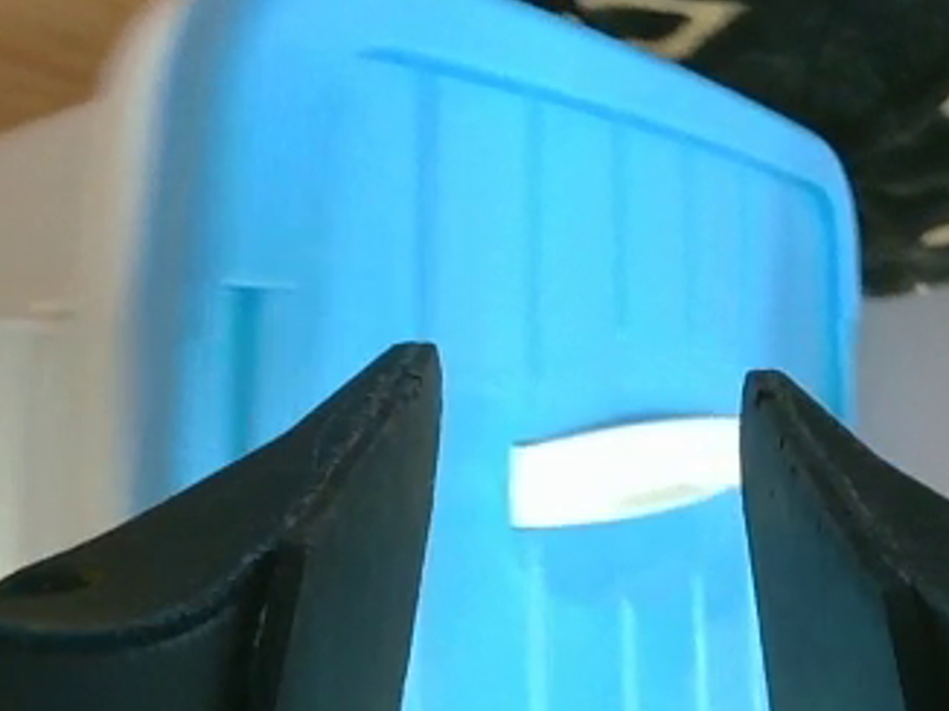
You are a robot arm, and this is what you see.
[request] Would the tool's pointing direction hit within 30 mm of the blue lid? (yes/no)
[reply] no
